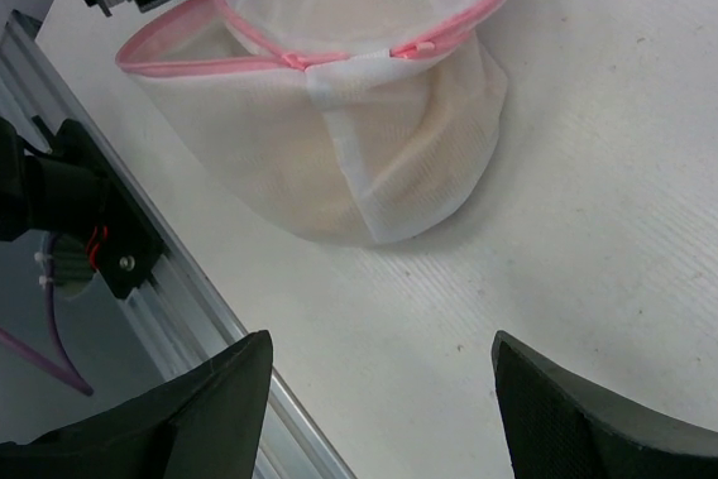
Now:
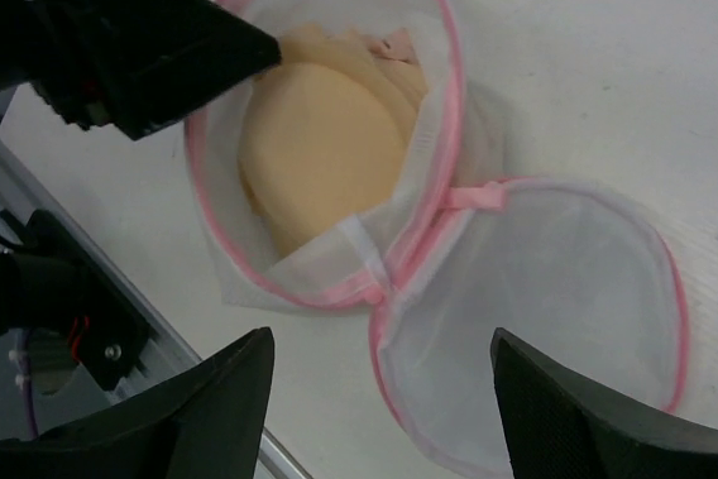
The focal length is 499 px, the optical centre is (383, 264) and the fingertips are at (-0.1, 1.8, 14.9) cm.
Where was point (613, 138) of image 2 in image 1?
[639, 94]
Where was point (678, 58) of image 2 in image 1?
out of view
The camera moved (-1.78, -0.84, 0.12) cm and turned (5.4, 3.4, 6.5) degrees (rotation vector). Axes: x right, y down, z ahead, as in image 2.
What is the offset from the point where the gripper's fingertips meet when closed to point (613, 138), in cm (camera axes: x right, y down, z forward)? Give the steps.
In image 1: (639, 94)
Lens distortion: small
With the camera's turn undone = (639, 94) rotated by (-5.4, -3.4, -6.5) degrees = (579, 124)
Disparity in x = 579 - 613 = -34 px
Pixels from centre = 579 - 383 = 196 px
Depth = (focal length * move right - pixels from centre * move ahead) / disparity = (499 * (-1.78) - 196 * 0.12) / (-34) = (-888.22 - 23.52) / (-34) = -911.74 / (-34) = 26.8 cm
Right of the camera: about 12.5 cm
Down from the camera: about -6.8 cm
Offset = (right, down, depth) - fingertips = (12.5, -6.8, 26.8) - (-0.1, 1.8, 14.9) = (12.6, -8.6, 11.9) cm
If I closed now, would that point be between the fingertips? no
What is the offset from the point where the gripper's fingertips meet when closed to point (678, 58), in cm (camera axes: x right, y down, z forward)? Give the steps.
In image 1: out of view, so can't triangulate
Estimated depth: about 26.6 cm
Right of the camera: about 16.0 cm
Down from the camera: about -11.1 cm
Offset = (right, down, depth) - fingertips = (16.0, -11.1, 26.6) - (-0.1, 1.8, 14.9) = (16.1, -12.9, 11.7) cm
If I closed now, would that point be between the fingertips? no
